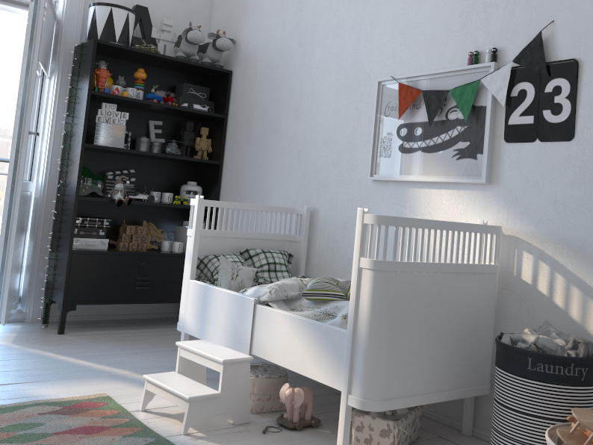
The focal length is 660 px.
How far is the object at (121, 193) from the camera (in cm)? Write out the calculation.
Edges: (119, 175), (119, 206)
Real span ~ 18.0 cm
Span in the image = 206 - 175 = 31 px
Distance from the camera = focal length * real span / span in the image = 660 * 18.0 / 31 = 383.2 cm
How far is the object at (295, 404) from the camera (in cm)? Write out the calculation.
Edges: (299, 386), (299, 430)
Real span ~ 16.4 cm
Span in the image = 430 - 386 = 44 px
Distance from the camera = focal length * real span / span in the image = 660 * 16.4 / 44 = 246.0 cm
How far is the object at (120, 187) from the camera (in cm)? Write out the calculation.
Edges: (126, 170), (126, 204)
Real span ~ 21.4 cm
Span in the image = 204 - 170 = 34 px
Distance from the camera = focal length * real span / span in the image = 660 * 21.4 / 34 = 415.4 cm
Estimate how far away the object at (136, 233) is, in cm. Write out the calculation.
Edges: (118, 236), (164, 237)
Real span ~ 29.1 cm
Span in the image = sqrt((164 - 118)**2 + (237 - 236)**2) = 46 px
Distance from the camera = focal length * real span / span in the image = 660 * 29.1 / 46 = 417.5 cm
